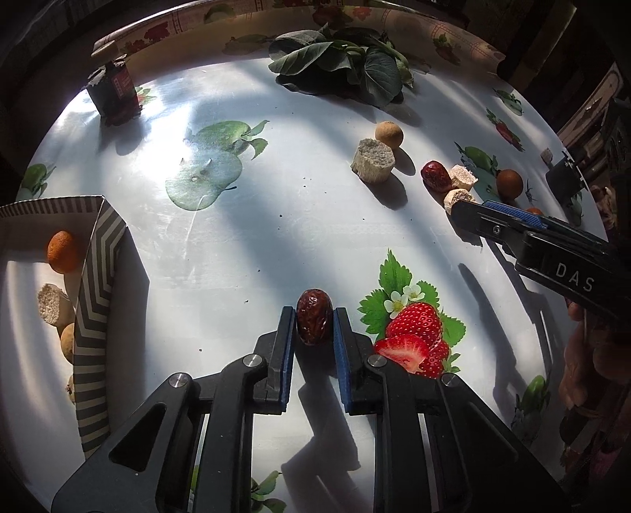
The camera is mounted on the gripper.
**how much further is the spot at pixel [509, 171] than the spot at pixel [509, 236] from the cam
Measure in mm.**
74

**how much further is the spot at pixel [434, 232] than the spot at pixel [392, 412] from the cam
Measure in mm.**
109

**how much further is the spot at pixel [228, 97] than the spot at pixel [267, 459] from the cam
Measure in mm.**
90

**What depth does the camera see the spot at pixel [431, 327] at? Measure in mm.**
139

**Please determine how far apart the spot at pixel [509, 236] and the spot at pixel [228, 97] are. Measure in mm.**
259

**how far is the spot at pixel [267, 459] from the spot at pixel [509, 171] in real life
Measure in mm.**
313

